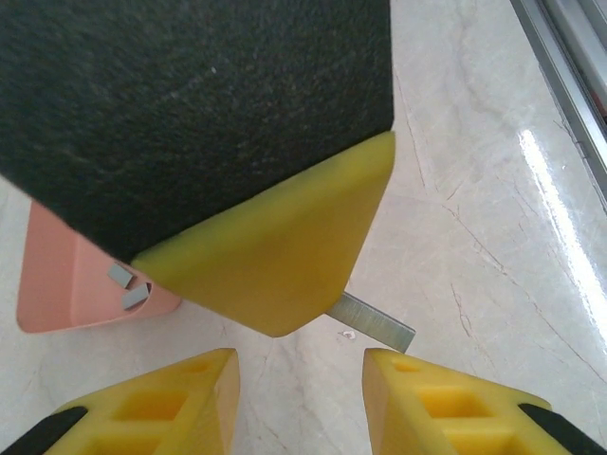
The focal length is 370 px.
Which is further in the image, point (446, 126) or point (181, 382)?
point (446, 126)

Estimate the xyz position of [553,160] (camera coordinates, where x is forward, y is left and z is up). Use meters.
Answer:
(0.232, -0.161, 0.043)

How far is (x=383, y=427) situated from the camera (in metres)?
0.075

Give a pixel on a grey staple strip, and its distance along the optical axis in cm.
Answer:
(377,323), 7.8 cm

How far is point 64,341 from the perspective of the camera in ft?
1.044

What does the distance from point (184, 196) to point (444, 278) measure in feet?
0.732

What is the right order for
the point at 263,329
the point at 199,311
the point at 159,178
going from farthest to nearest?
the point at 199,311
the point at 263,329
the point at 159,178

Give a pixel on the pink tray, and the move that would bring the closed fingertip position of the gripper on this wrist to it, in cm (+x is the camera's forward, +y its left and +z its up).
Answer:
(57, 284), offset (22.5, 20.8, -1.3)

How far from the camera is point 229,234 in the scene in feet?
0.133

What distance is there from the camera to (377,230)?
0.842ft

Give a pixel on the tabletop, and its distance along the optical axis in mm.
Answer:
[493,237], 231 mm

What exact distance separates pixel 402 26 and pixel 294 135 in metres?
0.313

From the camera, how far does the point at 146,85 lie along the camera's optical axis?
0.113ft

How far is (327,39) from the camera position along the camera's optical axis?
1.53 inches

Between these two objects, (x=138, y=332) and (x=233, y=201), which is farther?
(x=138, y=332)

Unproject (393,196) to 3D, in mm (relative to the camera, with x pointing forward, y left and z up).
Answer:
(260, -66, 22)

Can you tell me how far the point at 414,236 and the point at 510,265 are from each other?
2.31 inches

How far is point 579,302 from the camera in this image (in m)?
0.206

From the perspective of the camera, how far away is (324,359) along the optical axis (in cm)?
24.2

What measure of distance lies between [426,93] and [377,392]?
251 millimetres
